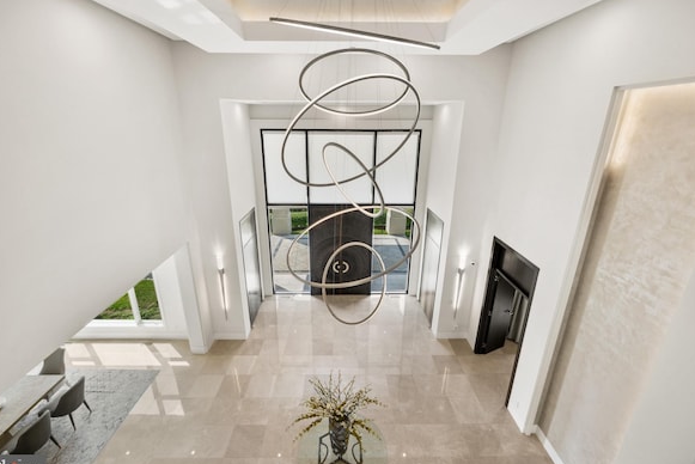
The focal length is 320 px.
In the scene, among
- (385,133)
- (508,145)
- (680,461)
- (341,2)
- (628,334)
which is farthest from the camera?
(385,133)

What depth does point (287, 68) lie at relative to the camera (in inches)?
222

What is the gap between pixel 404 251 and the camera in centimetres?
1165

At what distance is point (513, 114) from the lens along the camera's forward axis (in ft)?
18.4

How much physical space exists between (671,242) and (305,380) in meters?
5.90

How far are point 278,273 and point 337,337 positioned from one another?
3.67 m

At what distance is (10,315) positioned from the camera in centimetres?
293

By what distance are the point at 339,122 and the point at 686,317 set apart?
22.3ft

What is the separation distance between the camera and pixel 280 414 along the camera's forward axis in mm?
5645

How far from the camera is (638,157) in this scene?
11.5 feet

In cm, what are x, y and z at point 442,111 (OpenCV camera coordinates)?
(212, -270, 710)

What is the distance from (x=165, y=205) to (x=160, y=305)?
3014 millimetres

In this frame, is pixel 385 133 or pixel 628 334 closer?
pixel 628 334

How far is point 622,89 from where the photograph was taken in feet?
11.4

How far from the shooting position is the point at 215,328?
7.48m

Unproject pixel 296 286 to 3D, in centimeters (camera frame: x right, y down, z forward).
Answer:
(-158, 167, 982)

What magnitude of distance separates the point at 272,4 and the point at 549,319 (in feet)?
19.8

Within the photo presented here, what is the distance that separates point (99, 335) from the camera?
7414mm

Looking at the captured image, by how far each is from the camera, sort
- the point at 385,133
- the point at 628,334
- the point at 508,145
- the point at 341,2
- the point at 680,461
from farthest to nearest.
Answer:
the point at 385,133 > the point at 508,145 > the point at 341,2 > the point at 628,334 > the point at 680,461

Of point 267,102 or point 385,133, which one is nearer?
point 267,102

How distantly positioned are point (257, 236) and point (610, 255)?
7.30 meters

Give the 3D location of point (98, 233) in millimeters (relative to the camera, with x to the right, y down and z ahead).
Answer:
(-3103, 19, 3952)

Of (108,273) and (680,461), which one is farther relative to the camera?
(108,273)
